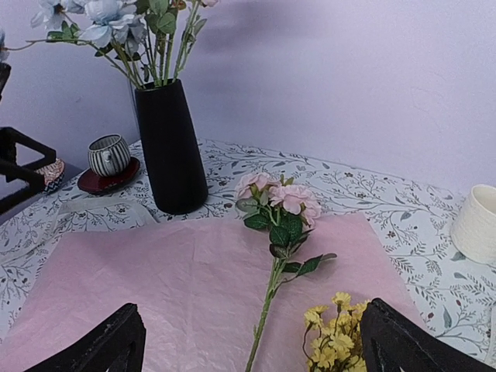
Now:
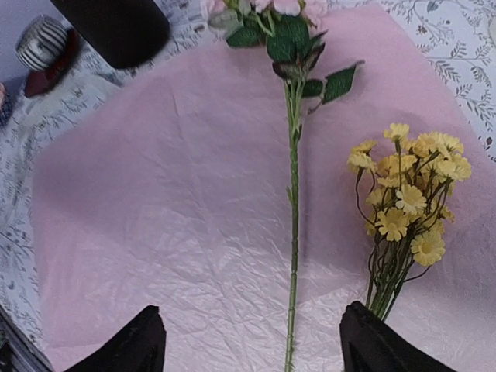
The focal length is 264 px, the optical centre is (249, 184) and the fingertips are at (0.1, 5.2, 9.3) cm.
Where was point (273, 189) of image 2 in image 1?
[245, 327]
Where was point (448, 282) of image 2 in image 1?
out of view
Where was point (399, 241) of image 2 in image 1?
[328, 368]
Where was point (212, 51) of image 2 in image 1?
[232, 225]
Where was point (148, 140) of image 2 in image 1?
[165, 267]
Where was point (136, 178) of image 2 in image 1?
[146, 288]
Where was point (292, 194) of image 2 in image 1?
[257, 331]
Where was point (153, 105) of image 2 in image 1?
[177, 245]
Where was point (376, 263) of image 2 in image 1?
out of view
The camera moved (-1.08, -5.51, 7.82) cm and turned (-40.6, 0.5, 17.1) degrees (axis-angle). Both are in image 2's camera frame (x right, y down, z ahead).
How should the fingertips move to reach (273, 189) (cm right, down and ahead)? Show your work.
In image 1: (245, 327)
Lens distortion: too large to triangulate
Depth by eye ≈ 21.5 cm
Right of the camera = (x − centre x) × depth / focal length = (273 − 249) × 21.5 / 264 = 2.0 cm
Down from the camera = (y − centre y) × depth / focal length = (189 − 184) × 21.5 / 264 = 0.4 cm
From the fingertips = (right, down, depth) − fingertips = (2.0, 0.4, 21.5) − (0.1, 5.2, 9.3) = (1.9, -4.8, 12.2) cm
Between the fingers? no
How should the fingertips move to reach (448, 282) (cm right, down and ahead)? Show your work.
In image 1: out of view, so can't triangulate
Depth by eye ≈ 16.2 cm
Right of the camera ≈ 16.2 cm
Down from the camera ≈ 8.0 cm
From the fingertips = (right, down, depth) − fingertips = (16.2, 8.0, 16.2) − (0.1, 5.2, 9.3) = (16.1, 2.8, 6.9) cm
Between the fingers? no
